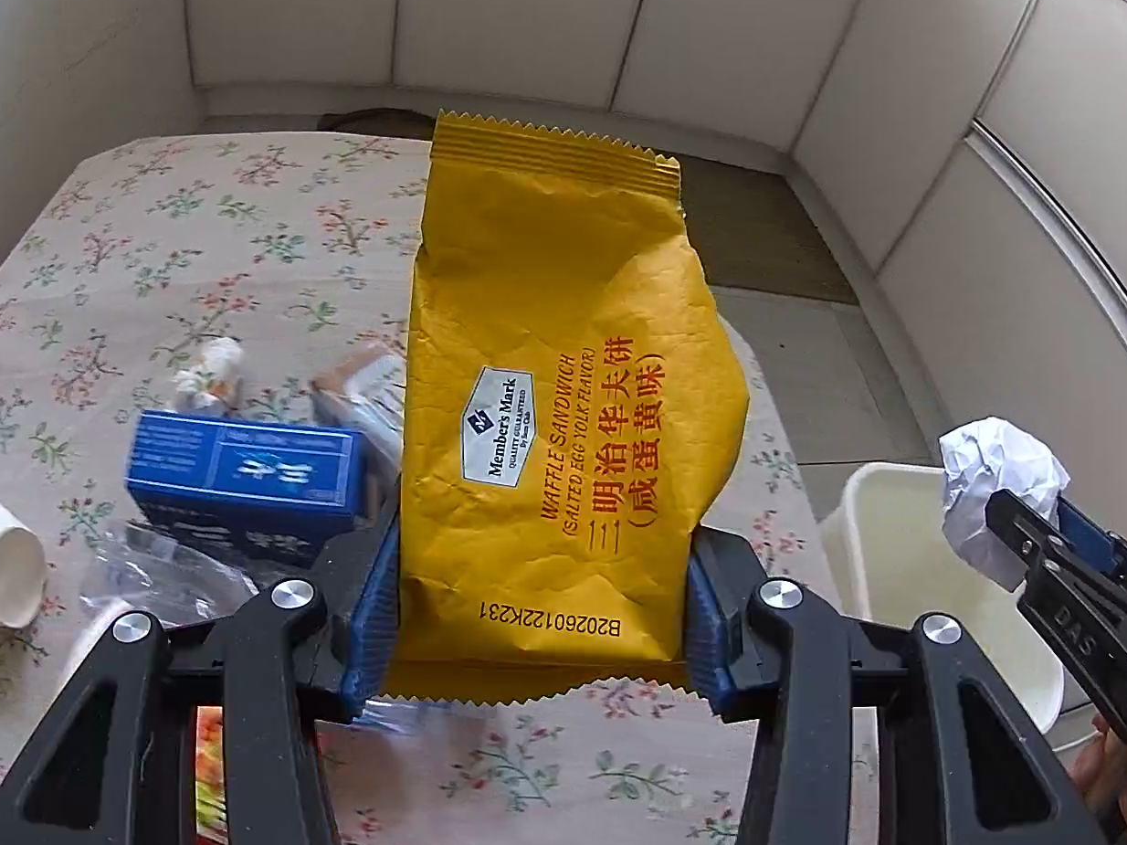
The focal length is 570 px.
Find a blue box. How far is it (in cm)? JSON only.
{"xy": [238, 492], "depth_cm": 19.7}
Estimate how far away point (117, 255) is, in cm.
31.8
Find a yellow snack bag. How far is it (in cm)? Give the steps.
Position in the image: (578, 397)
Edge pixels: (405, 404), (743, 424)
Size in pixels = sqrt((743 - 405)^2 + (424 - 404)^2) = 339 px
Real size: about 6.4 cm
Depth = focal length * real size / size in pixels = 570 * 6.4 / 339 = 10.8 cm
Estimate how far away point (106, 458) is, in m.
0.239
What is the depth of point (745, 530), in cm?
28.8
